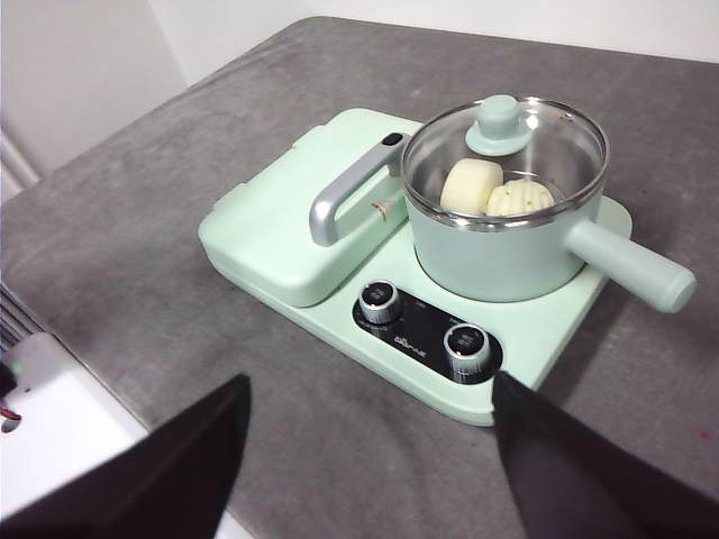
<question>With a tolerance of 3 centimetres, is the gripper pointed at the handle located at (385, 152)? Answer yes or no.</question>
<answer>yes</answer>
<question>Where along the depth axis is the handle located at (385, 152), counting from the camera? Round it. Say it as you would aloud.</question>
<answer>forty-seven centimetres</answer>
